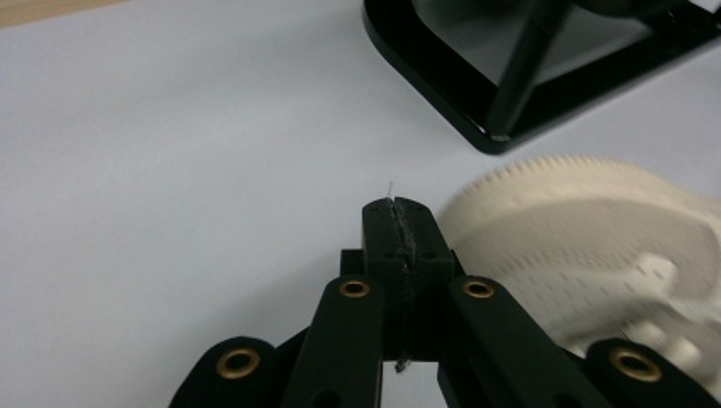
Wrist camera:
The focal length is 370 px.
Q: What is the depth value of the surface at (203, 22)?
(1) 0.283 meters
(2) 0.579 meters
A: (1)
Q: So how far away from us is the surface at (107, 135) in this picture?
(1) 0.048 meters
(2) 0.217 meters
(3) 0.464 meters
(4) 0.102 meters
A: (2)
Q: Would you say the surface at (441, 301) lies more than 0.059 meters from where the camera is?
(1) No
(2) Yes
A: (2)
Q: What distance separates the surface at (155, 55) from the camera?
(1) 1.044 meters
(2) 0.520 meters
(3) 2.097 meters
(4) 0.259 meters
A: (4)
Q: The surface at (565, 33) nearer to the lens than the surface at (623, 145)?
(1) No
(2) Yes
A: (1)
Q: Looking at this photo, what's the depth of the surface at (352, 165)?
(1) 0.213 meters
(2) 0.036 meters
(3) 0.118 meters
(4) 0.065 meters
A: (1)
